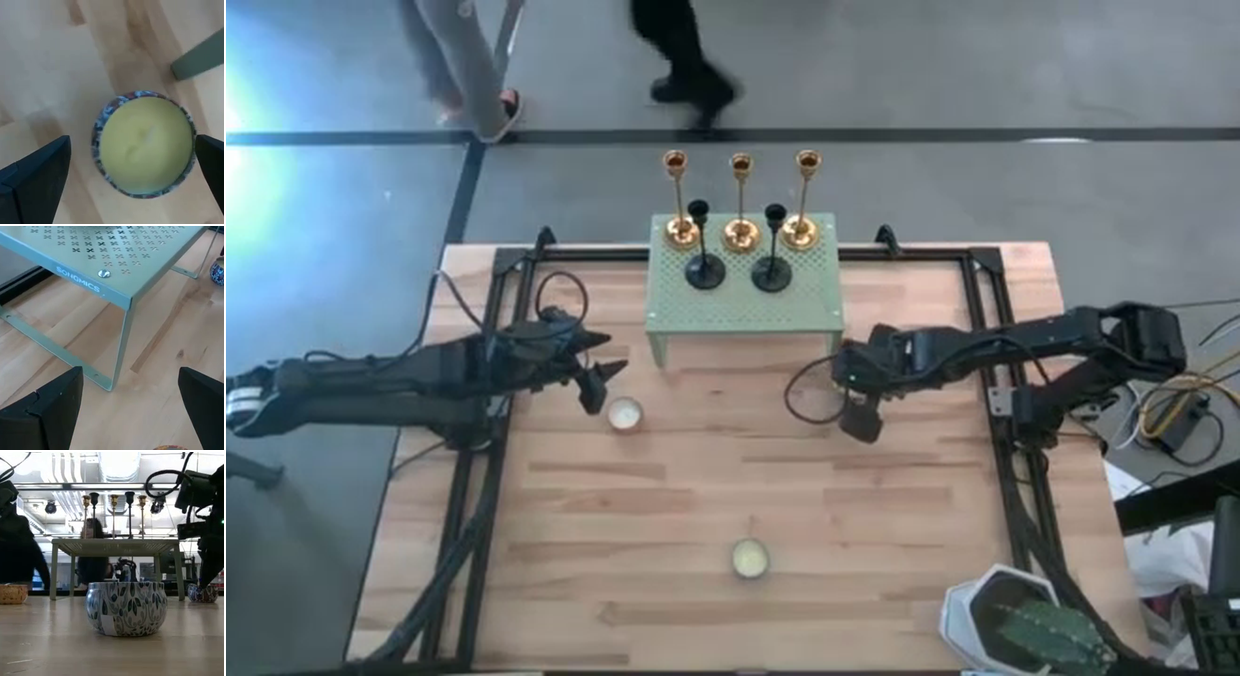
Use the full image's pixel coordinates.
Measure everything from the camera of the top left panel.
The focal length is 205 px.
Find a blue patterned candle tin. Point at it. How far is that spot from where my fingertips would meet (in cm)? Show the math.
Where the fingertips would meet: pixel (139, 146), depth ≈ 10.9 cm
Blue patterned candle tin: pixel (143, 147), depth ≈ 11.6 cm
Forward = object depth − fingertip depth = 11.6 − 10.9 = 0.7 cm
Right of the fingertips ≈ 0.3 cm
Down from the fingertips ≈ 0.2 cm
Distance = √(forward² + right² + down²) = √(0.7² + 0.3² + 0.2²) = 0.8 cm
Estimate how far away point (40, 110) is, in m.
0.136
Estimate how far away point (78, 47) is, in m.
0.139
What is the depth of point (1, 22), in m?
0.131
